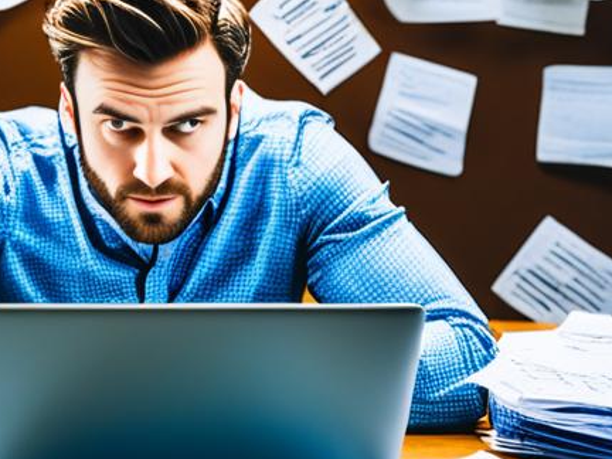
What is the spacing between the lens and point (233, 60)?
4.60 ft

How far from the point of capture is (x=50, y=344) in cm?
76

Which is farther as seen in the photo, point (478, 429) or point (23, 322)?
point (478, 429)

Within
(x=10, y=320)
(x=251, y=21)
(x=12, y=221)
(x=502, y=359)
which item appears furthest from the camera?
(x=251, y=21)

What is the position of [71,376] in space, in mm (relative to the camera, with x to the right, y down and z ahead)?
(-166, 104, 766)

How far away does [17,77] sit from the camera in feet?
6.01

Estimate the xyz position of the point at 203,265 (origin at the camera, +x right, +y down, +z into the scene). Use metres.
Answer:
(-0.14, 0.05, 1.51)

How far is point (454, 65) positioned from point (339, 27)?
0.69 ft

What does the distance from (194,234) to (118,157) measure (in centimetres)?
22

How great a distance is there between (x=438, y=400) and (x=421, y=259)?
267 mm

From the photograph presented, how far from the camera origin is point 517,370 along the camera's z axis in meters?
1.15

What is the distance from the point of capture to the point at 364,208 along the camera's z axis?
1.47 metres

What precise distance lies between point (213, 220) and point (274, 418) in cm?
74

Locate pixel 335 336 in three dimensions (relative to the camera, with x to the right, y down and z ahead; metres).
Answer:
(0.02, 0.07, 0.78)

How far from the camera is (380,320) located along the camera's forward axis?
782mm

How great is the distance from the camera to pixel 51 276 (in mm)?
1488

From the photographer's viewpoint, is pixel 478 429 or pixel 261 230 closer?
pixel 478 429

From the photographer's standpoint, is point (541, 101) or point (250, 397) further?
point (541, 101)

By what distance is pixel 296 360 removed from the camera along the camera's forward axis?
78cm

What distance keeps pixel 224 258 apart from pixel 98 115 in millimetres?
308

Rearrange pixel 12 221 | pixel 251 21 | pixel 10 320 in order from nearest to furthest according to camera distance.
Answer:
1. pixel 10 320
2. pixel 12 221
3. pixel 251 21

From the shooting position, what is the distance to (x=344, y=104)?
1.92 metres

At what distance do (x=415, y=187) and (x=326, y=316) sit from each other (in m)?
1.21
